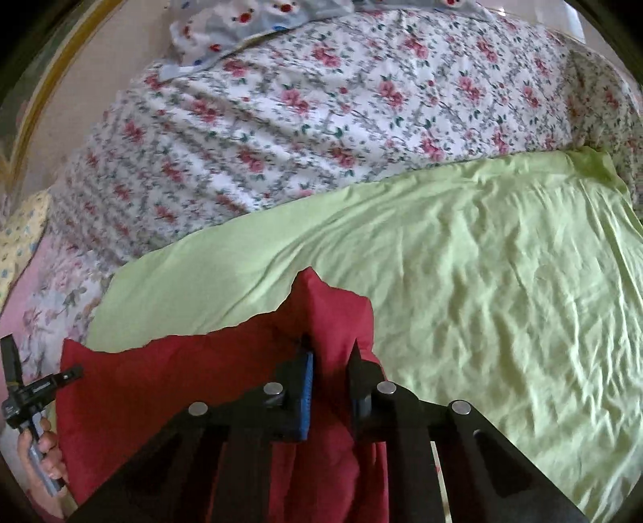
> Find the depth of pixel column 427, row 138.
33.1 centimeters
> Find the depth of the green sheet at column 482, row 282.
23.0 centimeters
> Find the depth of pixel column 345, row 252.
32.1 centimeters
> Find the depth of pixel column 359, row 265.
30.4 centimeters
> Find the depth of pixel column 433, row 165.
35.5 centimeters
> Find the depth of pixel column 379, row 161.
36.2 centimeters
